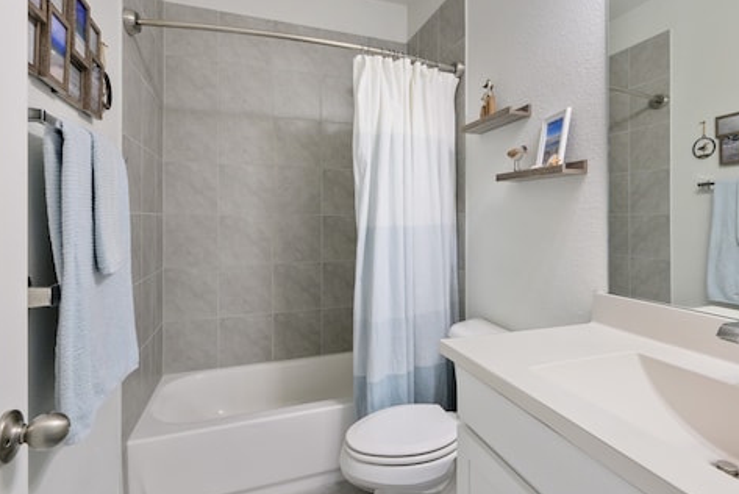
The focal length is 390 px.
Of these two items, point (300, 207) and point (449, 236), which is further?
point (300, 207)

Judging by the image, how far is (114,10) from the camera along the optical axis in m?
1.40

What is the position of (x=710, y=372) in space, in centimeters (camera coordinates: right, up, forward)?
(69, -25, 74)

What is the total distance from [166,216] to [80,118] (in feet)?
3.47

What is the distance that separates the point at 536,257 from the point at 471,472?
765 mm

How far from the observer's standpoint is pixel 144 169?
1.78m

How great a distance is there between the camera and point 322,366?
244 centimetres

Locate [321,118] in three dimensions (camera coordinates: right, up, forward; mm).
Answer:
(-282, 796, 2354)

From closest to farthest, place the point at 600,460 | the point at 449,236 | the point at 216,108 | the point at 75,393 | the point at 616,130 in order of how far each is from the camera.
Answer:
the point at 600,460, the point at 75,393, the point at 616,130, the point at 449,236, the point at 216,108

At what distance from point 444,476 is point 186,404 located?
1428 millimetres

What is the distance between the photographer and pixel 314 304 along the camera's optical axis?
245cm

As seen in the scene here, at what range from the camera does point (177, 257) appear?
86.7 inches

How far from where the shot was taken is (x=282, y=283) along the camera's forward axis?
2.38 meters

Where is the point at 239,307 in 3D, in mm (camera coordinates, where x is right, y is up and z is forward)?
(-717, -327, 2314)

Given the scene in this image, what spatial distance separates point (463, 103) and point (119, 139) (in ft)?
4.70

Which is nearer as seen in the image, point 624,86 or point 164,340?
point 624,86

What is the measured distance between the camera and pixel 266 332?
93.3 inches

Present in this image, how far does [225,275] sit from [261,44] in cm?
133

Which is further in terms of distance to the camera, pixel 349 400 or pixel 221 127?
pixel 221 127

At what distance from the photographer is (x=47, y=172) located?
83cm

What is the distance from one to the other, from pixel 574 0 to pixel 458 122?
0.78 metres

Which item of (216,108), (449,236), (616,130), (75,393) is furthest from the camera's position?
(216,108)

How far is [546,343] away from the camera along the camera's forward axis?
3.14ft
